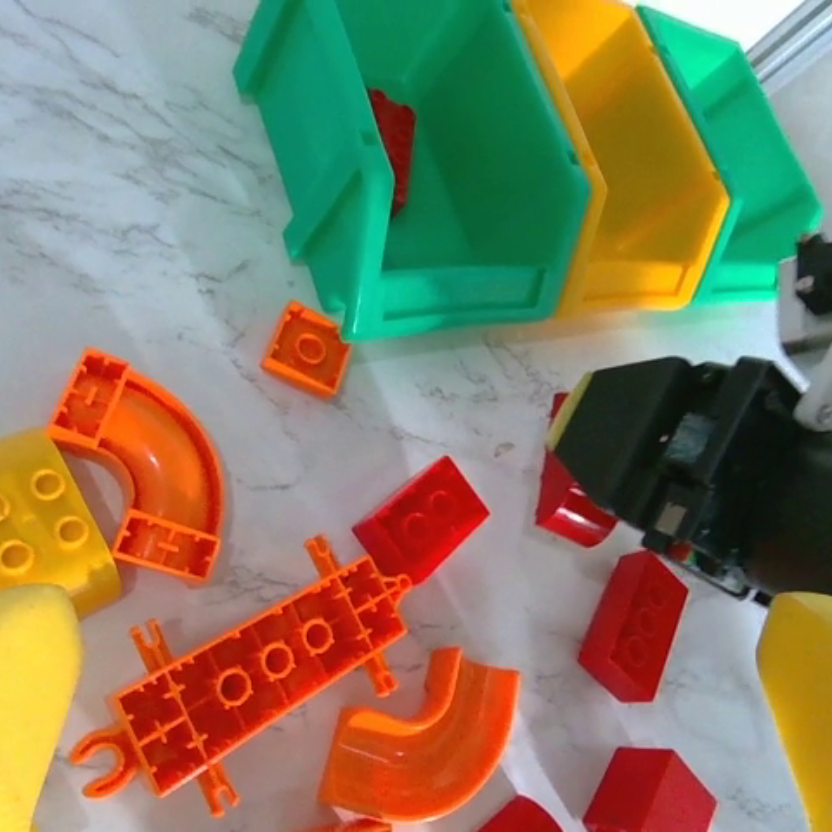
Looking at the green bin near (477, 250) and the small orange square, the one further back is the green bin.
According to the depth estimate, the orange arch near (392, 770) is 9in from the camera.
